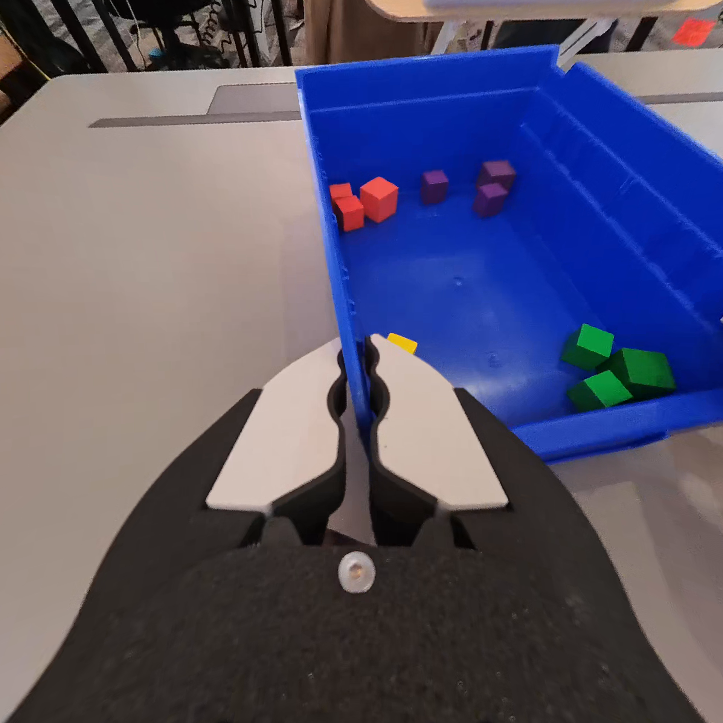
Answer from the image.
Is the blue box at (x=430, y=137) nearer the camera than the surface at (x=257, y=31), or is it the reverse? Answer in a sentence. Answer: The blue box at (x=430, y=137) sits closer.
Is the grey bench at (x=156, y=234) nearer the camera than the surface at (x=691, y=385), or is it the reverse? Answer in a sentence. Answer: The surface at (x=691, y=385) sits closer.
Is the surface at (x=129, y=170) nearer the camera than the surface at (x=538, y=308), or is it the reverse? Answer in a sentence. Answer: The surface at (x=538, y=308) sits closer.
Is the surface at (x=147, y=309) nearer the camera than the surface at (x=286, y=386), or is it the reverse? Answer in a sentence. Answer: The surface at (x=286, y=386) sits closer.
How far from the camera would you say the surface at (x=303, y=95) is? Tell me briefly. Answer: About 8.2 inches from the camera.
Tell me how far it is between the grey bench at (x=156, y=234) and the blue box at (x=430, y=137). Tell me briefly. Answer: About 10.8 inches, straight-line.
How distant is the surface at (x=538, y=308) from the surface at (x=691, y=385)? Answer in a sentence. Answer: It comes to 3.9 inches.
